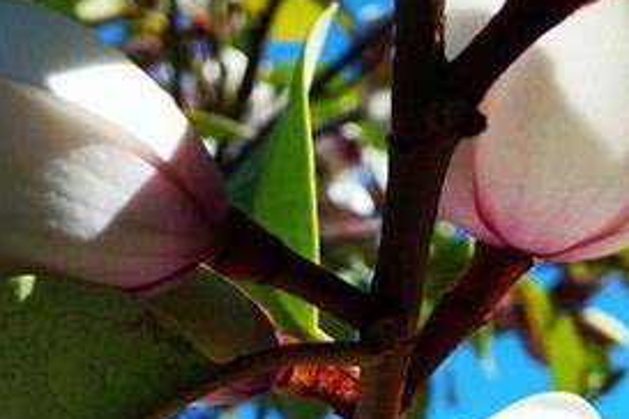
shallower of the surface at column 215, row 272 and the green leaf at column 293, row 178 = surface at column 215, row 272
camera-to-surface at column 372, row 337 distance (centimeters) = 23
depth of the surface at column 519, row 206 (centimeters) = 23
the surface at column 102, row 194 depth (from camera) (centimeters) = 22
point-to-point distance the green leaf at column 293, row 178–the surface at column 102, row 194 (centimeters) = 6
